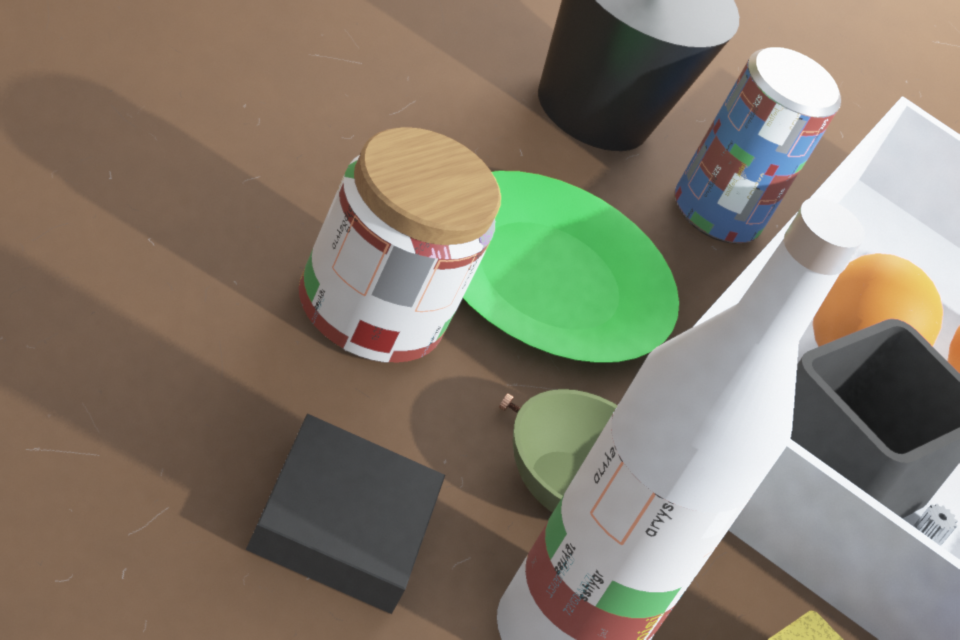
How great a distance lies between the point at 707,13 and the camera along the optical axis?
4.352ft

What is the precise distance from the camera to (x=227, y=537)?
100.7 cm

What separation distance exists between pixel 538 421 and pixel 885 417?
0.243 metres

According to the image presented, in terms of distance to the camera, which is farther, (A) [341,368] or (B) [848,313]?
(B) [848,313]

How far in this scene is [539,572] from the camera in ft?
3.256

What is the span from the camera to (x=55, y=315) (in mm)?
1072

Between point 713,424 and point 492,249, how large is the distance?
0.372 meters

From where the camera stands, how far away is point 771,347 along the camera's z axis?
0.880 meters

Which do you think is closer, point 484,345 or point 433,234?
point 433,234

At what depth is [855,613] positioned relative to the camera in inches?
44.35

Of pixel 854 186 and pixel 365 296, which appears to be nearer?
pixel 365 296

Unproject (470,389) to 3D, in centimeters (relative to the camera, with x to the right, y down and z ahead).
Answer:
(-0.5, 4.0, 114.9)

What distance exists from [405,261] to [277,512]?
16.1cm

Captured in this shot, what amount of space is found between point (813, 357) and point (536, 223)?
0.216m

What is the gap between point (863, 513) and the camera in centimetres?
109.2

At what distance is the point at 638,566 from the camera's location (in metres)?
0.949

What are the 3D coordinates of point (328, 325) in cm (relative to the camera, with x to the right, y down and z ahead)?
(-8.5, 0.3, 112.2)
